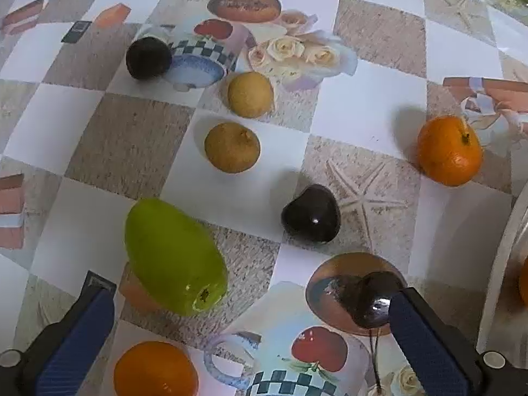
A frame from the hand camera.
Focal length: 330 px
Tearing strips off a print of this image starting at its bottom, which of the green mango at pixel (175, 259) or the orange at pixel (154, 377) is torn away first? the orange
Would the NumPy slice img[:, img.shape[1] // 2:] include the green mango? no
